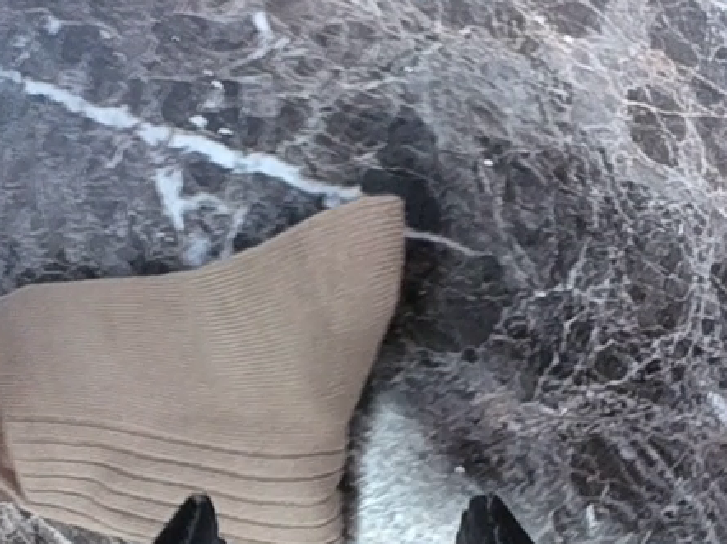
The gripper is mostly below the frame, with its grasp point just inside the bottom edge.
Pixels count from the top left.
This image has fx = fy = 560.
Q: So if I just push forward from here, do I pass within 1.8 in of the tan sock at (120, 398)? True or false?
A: False
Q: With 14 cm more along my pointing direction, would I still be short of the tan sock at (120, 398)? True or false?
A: False
